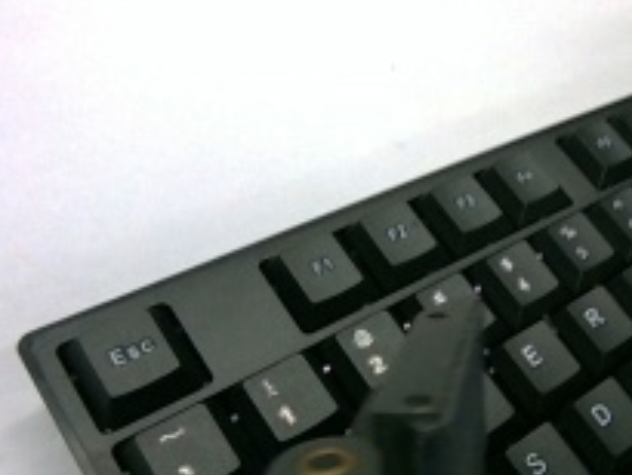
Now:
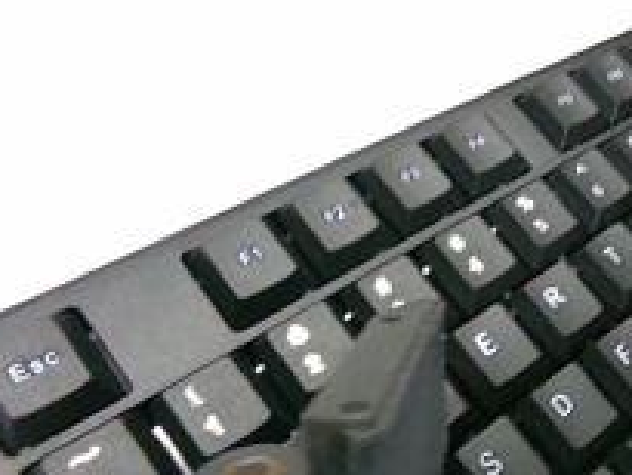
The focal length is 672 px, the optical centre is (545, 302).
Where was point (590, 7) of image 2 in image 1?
[622, 65]
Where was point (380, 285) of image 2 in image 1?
[437, 297]
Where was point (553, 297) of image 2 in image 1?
[593, 317]
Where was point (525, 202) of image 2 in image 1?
[568, 231]
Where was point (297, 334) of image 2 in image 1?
[362, 338]
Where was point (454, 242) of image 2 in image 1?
[504, 263]
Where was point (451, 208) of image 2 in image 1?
[501, 233]
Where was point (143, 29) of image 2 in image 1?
[223, 68]
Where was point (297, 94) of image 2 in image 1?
[358, 130]
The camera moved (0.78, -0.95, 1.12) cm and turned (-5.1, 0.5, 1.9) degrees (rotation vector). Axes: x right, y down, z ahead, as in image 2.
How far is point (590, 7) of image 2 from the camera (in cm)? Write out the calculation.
Same point in image 1: (622, 65)
Lens distortion: small
Without the rotation = (622, 65) rotated by (5.1, -0.5, -1.9) degrees = (610, -7)
Shift in x = 610 - 590 = 20 px
Pixels from centre = 610 - 545 = 65 px
Depth = (focal length * move right - pixels from centre * move ahead) / shift = (672 * 0.78 - 65 * 1.12) / 20 = (524.16 - 72.8) / 20 = 451.36 / 20 = 22.6 cm
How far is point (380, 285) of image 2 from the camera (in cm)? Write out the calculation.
Same point in image 1: (437, 297)
Lens distortion: small
Without the rotation = (437, 297) rotated by (5.1, -0.5, -1.9) degrees = (429, 241)
Shift in x = 429 - 380 = 49 px
Pixels from centre = 429 - 545 = -116 px
Depth = (focal length * move right - pixels from centre * move ahead) / shift = (672 * 0.78 - (-116) * 1.12) / 49 = (524.16 - (-129.92)) / 49 = 654.08 / 49 = 13.3 cm
